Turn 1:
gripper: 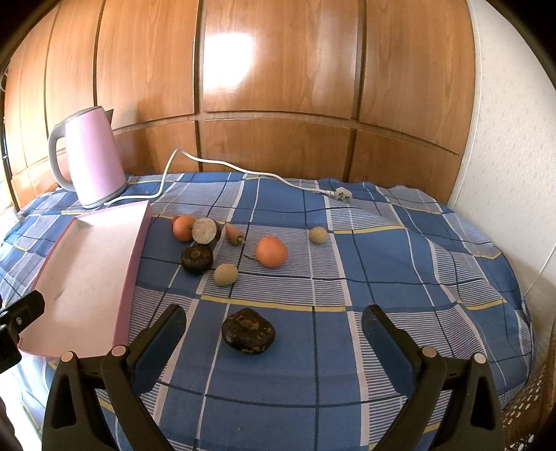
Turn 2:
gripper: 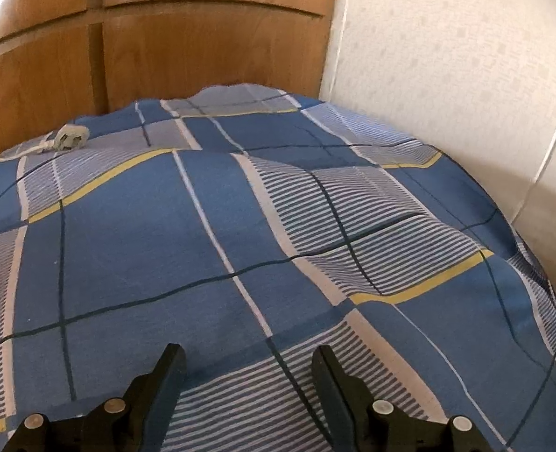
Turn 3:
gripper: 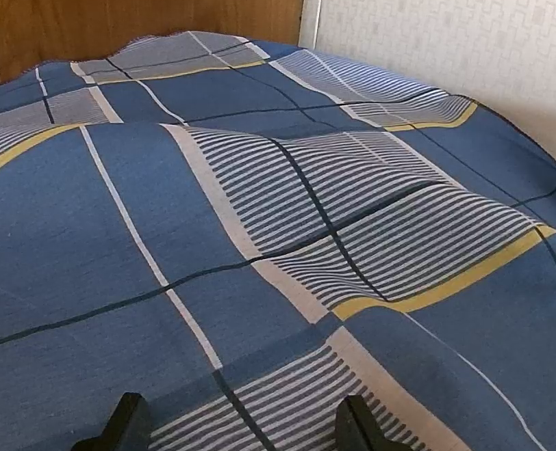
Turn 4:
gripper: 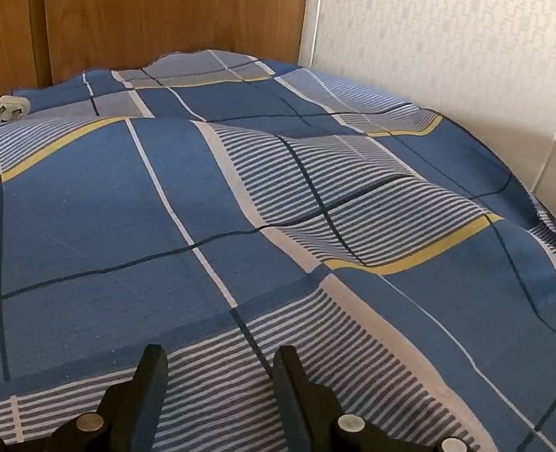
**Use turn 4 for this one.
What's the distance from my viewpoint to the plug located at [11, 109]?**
24.1 centimetres

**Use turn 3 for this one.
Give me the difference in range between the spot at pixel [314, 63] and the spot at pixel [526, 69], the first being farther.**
7.8 centimetres

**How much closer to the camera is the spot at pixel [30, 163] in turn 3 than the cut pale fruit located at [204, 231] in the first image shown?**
8.7 centimetres

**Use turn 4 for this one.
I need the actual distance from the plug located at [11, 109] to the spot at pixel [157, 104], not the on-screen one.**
14.0 centimetres

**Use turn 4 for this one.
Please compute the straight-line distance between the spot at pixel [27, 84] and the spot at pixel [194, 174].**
32.5 centimetres

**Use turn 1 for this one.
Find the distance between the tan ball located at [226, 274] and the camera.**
23.8 centimetres

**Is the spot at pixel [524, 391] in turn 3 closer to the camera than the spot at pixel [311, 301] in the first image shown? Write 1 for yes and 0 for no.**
1

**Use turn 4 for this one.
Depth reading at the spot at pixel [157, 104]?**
30.9 centimetres

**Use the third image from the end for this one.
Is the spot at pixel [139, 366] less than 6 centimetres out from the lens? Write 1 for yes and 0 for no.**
0

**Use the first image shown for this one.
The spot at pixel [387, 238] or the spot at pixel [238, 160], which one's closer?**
The spot at pixel [387, 238]

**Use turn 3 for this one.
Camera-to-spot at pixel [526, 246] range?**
17.7 centimetres

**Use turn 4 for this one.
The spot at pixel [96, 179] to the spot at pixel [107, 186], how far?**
0.9 centimetres

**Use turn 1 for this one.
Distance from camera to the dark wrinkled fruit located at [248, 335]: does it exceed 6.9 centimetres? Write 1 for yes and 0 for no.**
1

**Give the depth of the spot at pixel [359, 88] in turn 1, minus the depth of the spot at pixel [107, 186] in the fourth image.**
19.7 centimetres

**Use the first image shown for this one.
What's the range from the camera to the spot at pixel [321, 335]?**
19.7 centimetres

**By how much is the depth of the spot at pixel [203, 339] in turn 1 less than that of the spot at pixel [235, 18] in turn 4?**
26.5 centimetres

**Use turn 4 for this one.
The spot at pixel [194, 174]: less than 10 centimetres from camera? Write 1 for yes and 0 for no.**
0

